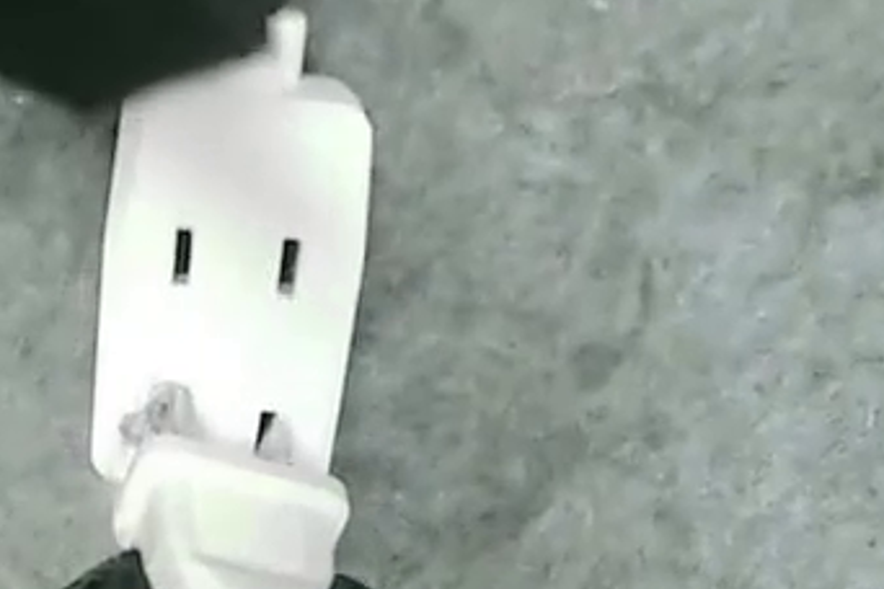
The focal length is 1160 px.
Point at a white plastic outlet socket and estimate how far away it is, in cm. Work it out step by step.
Pixel: (244, 161)
Edges: (107, 239), (362, 256)
Span in pixels = sqrt((362 - 107)**2 + (256 - 239)**2) = 256 px
Real span ~ 2.9 cm
Depth = focal length * real span / span in pixels = 1160 * 2.9 / 256 = 13.1 cm
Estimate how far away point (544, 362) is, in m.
0.162
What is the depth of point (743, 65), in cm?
14.5
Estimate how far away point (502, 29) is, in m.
0.140
